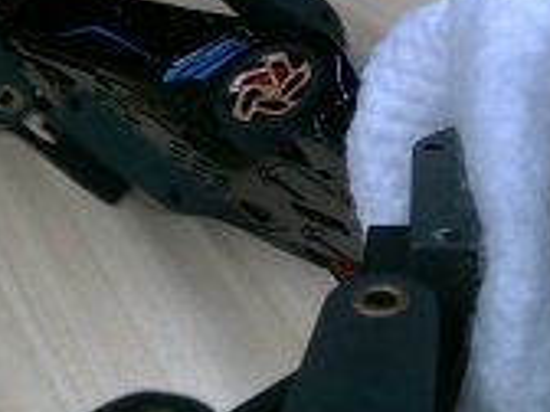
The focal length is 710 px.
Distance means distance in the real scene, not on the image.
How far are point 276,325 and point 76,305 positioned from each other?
60 mm

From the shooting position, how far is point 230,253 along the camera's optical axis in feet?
0.66

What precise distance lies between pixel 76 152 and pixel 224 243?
5.5cm

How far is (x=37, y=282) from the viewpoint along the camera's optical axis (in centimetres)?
22.0

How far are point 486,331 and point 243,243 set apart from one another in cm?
12.8

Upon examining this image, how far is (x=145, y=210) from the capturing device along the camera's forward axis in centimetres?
22.1

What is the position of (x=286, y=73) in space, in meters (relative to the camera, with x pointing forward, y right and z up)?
(0.136, 0.002, 0.025)

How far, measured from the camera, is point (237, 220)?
0.18 metres

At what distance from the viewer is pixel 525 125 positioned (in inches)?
3.28

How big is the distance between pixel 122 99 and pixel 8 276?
0.283ft

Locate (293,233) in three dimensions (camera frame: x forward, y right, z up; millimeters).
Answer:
(173, 5, -6)

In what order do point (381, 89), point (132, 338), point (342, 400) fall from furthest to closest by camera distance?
point (132, 338), point (381, 89), point (342, 400)

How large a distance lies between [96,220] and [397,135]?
0.457ft

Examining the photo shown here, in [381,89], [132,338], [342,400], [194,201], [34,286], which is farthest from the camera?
[34,286]

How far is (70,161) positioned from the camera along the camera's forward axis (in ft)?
0.53

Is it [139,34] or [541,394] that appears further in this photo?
[139,34]

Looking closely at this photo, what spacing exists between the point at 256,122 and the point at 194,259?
78mm

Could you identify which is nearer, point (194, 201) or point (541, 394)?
point (541, 394)

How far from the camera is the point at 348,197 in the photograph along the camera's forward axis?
13.4 centimetres

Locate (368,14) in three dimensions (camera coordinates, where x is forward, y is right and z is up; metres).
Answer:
(0.238, 0.032, 0.066)

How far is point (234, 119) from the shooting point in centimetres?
13.5

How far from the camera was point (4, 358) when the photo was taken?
0.683ft

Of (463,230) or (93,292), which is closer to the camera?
(463,230)
